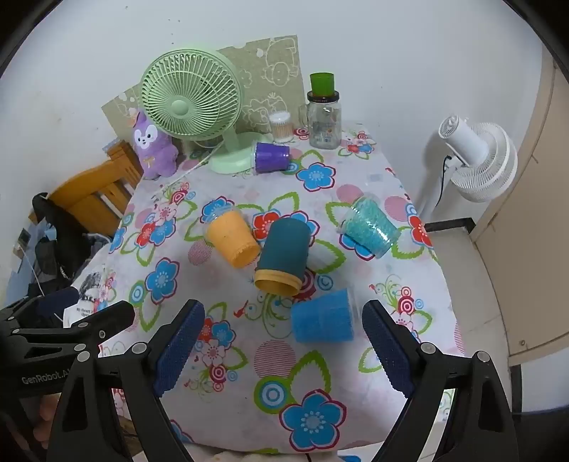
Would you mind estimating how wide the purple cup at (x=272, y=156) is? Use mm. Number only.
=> 74
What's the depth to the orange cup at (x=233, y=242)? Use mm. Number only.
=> 321
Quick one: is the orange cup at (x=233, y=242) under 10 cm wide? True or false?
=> true
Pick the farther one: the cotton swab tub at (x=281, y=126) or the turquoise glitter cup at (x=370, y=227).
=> cotton swab tub
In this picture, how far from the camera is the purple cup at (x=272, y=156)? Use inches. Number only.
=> 17.0
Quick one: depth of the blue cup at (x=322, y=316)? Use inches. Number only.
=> 9.3
